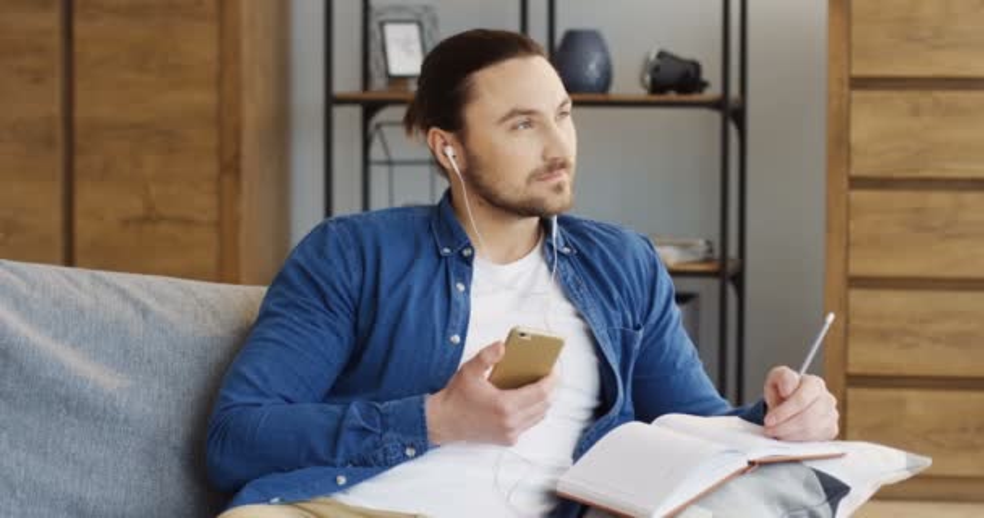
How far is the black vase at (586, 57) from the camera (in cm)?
399.4
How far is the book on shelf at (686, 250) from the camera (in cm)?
402.0
